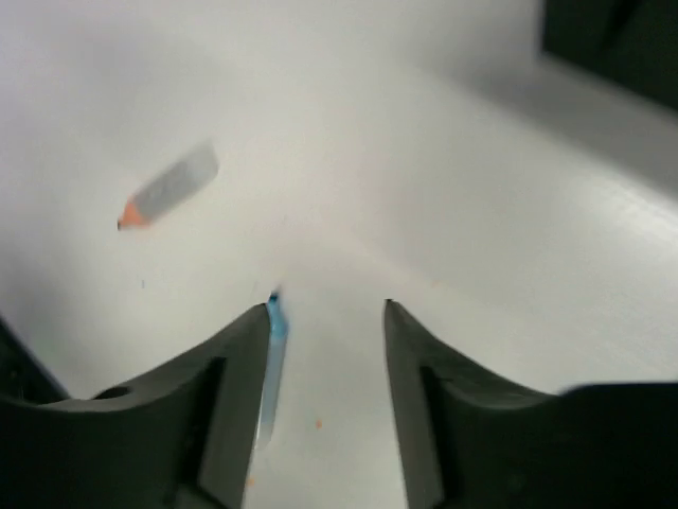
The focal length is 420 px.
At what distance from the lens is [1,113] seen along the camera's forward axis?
1.318 ft

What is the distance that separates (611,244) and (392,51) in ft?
0.527

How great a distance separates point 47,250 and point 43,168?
0.247 feet

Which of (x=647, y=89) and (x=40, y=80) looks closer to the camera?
(x=647, y=89)

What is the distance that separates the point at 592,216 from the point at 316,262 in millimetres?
154

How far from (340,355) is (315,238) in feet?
0.245

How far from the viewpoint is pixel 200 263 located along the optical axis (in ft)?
0.987

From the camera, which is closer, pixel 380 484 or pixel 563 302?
pixel 563 302

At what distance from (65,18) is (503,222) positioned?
0.408m

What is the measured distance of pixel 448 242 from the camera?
0.233 metres

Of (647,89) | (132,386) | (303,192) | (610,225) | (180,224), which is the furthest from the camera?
(180,224)

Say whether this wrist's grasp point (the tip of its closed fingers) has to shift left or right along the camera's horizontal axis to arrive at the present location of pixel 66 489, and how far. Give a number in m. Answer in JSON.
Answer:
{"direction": "left", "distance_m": 0.024}

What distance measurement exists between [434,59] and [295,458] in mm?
258

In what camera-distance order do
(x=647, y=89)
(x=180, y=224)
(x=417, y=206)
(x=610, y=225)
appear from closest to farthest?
(x=647, y=89) < (x=610, y=225) < (x=417, y=206) < (x=180, y=224)

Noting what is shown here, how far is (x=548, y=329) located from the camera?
0.213 meters

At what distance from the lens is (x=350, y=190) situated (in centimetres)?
25.7

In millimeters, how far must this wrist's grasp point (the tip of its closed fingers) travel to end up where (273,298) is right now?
132

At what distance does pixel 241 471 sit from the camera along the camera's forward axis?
10.5cm

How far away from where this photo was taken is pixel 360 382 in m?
0.252

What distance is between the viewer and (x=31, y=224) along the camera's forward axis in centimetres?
37.8

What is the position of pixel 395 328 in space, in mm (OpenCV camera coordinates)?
(15, 20, 117)

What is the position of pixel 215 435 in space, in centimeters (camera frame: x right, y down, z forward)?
(-2.6, 3.6, 8.5)

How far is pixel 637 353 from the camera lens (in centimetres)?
19.8

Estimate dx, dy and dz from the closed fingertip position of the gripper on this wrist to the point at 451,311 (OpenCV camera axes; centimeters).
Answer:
(6.7, 1.1, 8.3)

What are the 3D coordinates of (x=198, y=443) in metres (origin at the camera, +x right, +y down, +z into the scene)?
(-0.026, 0.034, 0.075)

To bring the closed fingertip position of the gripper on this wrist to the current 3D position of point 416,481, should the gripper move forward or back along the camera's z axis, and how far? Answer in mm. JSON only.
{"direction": "back", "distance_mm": 61}

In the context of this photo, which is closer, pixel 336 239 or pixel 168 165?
pixel 336 239
